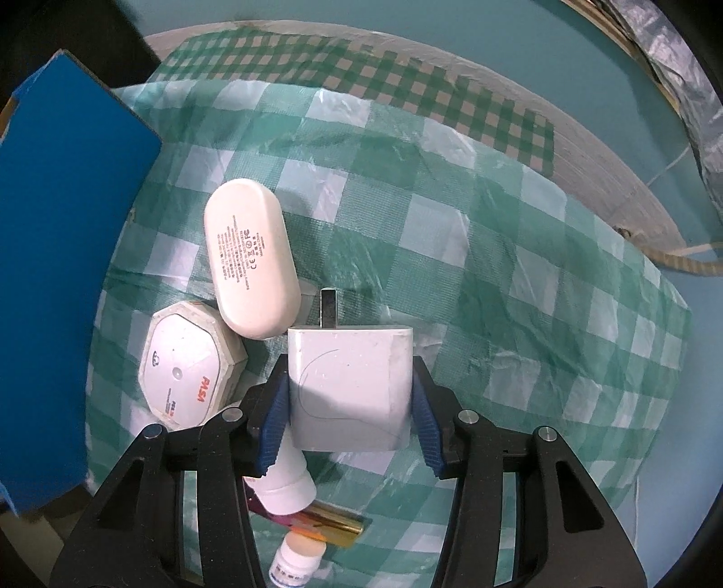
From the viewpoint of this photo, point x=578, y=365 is 5.0 inches away.
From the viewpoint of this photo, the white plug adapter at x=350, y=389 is 3.6 inches away.
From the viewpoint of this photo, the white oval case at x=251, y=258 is 4.2 inches away.
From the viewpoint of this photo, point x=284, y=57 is 19.5 inches away.
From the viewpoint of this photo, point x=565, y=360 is 5.0 inches away.
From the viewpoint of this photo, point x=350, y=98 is 5.4 inches away.
